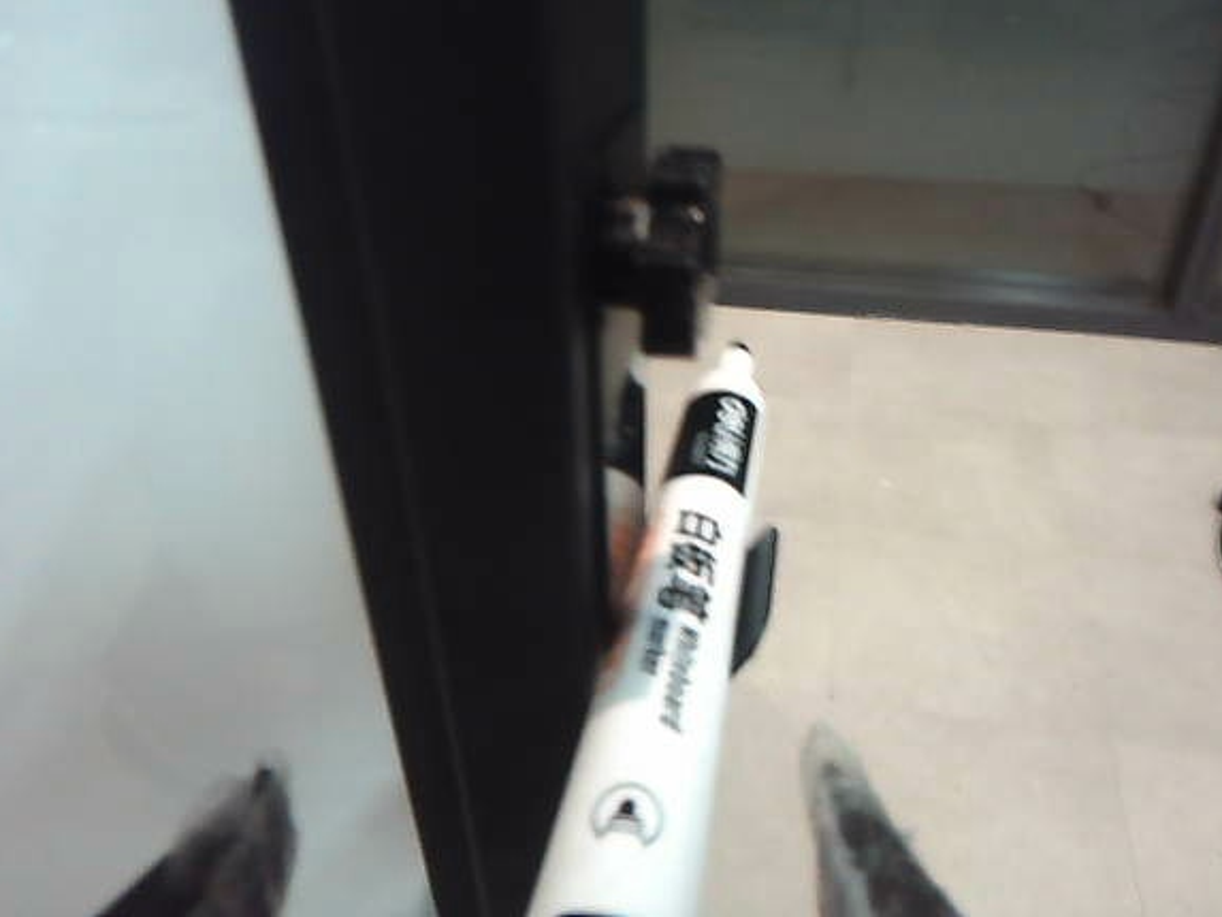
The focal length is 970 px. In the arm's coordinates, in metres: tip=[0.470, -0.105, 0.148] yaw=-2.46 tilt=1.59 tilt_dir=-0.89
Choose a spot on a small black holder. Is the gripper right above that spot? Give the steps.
Small black holder: at (756, 598)
Spot straight below the gripper: (550, 782)
Offset right in the picture ~ 0.024 m
Offset up in the picture ~ 0.039 m
Picture right, in the arm's axes = (cos(yaw), sin(yaw)) = (cos(-2.46), sin(-2.46)) = (-0.777, -0.630)
Picture up, in the arm's axes = (-sin(yaw), cos(yaw)) = (0.630, -0.777)
Move = offset right * picture right + offset up * picture up = 0.024 * (-0.777, -0.630) + 0.039 * (0.630, -0.777) = (0.006, -0.045) m
Goal = tip + move = (0.470, -0.105) + (0.006, -0.045) = (0.476, -0.150) m
Length of the move = sqrt(0.006**2 + (-0.045)**2) = 0.045 m
Lined up (within 0.02 m)? 0.045 >= 0.02, so no
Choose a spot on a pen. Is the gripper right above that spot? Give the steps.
Pen: at (674, 662)
Spot straight below the gripper: (550, 782)
Offset right in the picture ~ 0.013 m
Offset up in the picture ~ 0.016 m
Picture right, in the arm's axes = (cos(yaw), sin(yaw)) = (cos(-2.46), sin(-2.46)) = (-0.777, -0.630)
Picture up, in the arm's axes = (-sin(yaw), cos(yaw)) = (0.630, -0.777)
Move = offset right * picture right + offset up * picture up = 0.013 * (-0.777, -0.630) + 0.016 * (0.630, -0.777) = (0.000, -0.021) m
Goal = tip + move = (0.470, -0.105) + (0.000, -0.021) = (0.470, -0.126) m
Length of the move = sqrt(0.000**2 + (-0.021)**2) = 0.021 m
Lined up (within 0.02 m)? 0.021 >= 0.02, so no
